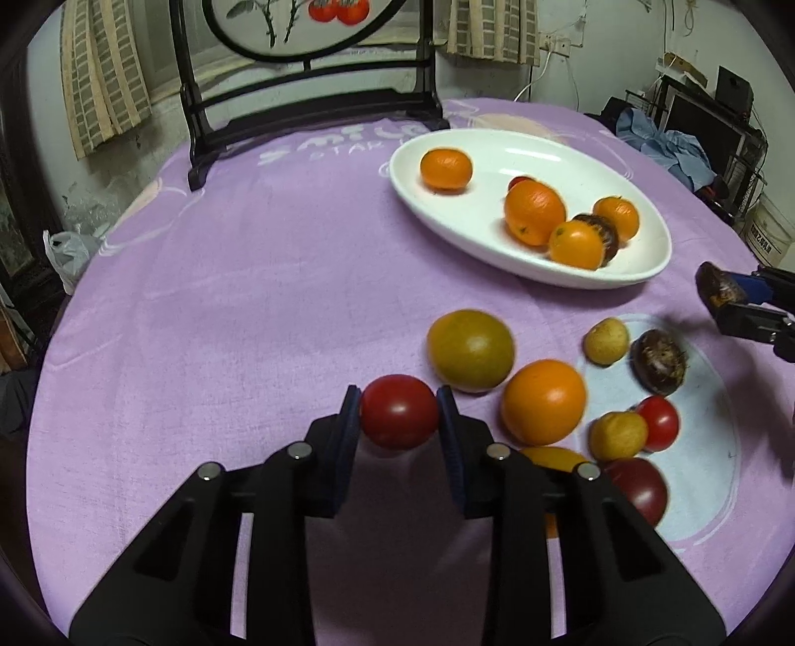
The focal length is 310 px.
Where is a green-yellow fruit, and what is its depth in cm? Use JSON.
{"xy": [470, 346], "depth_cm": 12.0}
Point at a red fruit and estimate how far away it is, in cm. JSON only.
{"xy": [398, 413], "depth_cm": 10.4}
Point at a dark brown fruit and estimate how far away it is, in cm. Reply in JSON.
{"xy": [602, 225], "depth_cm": 17.6}
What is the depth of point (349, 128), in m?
0.369
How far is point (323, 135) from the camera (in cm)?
35.4
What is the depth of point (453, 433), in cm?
8.7
